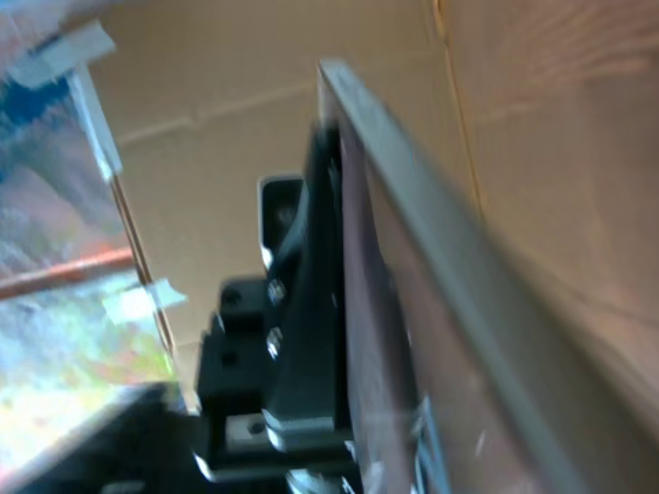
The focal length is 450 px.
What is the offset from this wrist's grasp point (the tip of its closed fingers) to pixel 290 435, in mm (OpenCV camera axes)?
(-7, 14, 18)

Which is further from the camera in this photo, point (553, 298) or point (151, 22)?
point (151, 22)

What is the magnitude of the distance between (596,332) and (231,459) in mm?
416

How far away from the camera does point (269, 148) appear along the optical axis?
0.747 meters

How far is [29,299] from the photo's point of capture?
82.6 centimetres

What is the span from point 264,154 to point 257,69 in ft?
0.453

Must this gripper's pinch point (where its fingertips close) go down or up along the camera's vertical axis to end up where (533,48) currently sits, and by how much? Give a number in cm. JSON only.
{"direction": "up", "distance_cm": 21.9}

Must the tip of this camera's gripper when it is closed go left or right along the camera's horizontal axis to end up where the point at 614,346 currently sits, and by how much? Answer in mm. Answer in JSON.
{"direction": "right", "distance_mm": 259}

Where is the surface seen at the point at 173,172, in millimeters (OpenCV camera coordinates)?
(-271, -130, 765)

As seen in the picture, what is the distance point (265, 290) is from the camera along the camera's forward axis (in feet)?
0.540

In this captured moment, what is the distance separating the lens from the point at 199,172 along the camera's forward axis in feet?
2.498

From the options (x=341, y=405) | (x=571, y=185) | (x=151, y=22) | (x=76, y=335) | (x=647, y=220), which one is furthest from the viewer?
(x=76, y=335)

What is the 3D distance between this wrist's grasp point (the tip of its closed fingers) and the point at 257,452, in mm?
51

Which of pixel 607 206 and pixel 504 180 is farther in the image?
pixel 504 180

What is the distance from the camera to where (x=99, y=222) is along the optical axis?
79.0 cm

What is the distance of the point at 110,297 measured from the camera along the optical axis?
2.671 ft

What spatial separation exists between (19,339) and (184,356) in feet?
1.090

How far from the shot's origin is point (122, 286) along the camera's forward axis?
809 mm

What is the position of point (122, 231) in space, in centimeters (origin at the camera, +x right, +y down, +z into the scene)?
(-37.2, -2.8, 79.0)

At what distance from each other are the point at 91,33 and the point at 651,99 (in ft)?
2.633

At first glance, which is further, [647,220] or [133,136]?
[133,136]

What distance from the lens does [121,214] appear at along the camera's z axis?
2.573ft

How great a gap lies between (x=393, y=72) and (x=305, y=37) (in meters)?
0.152

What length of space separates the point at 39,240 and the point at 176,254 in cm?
26.4

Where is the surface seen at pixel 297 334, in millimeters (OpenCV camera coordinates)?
(-9, 23, 119)

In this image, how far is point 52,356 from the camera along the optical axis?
0.845 metres

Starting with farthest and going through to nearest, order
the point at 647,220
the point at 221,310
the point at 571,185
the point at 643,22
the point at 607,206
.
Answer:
the point at 571,185 → the point at 607,206 → the point at 647,220 → the point at 643,22 → the point at 221,310
